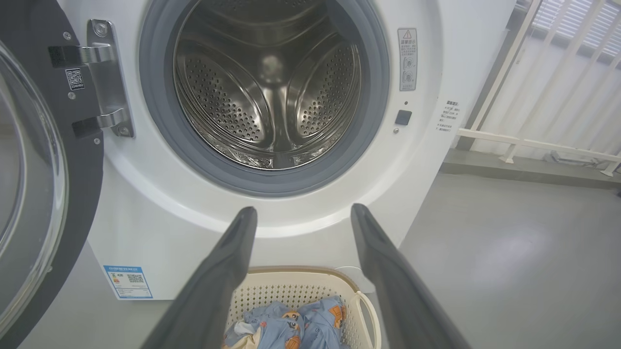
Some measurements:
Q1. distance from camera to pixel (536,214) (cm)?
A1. 116.8 cm

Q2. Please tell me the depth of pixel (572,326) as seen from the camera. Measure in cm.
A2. 65.0 cm

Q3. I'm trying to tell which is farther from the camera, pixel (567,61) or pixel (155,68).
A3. Pixel (567,61)

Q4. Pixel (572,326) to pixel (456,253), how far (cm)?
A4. 35.9 cm

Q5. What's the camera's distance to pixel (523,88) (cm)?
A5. 133.3 cm

